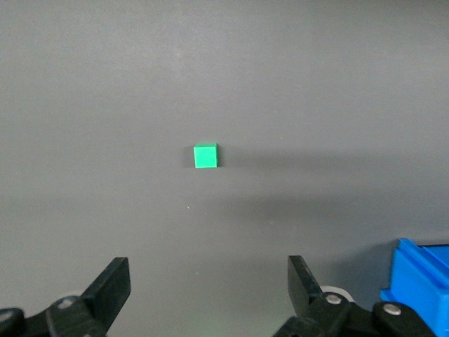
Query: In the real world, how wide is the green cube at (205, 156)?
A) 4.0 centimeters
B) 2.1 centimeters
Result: A)
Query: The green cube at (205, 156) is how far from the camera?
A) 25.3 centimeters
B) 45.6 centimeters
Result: B)
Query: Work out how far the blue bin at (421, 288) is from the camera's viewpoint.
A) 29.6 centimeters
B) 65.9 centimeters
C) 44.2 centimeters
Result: C)
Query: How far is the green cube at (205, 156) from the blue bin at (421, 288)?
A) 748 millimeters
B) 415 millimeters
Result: B)
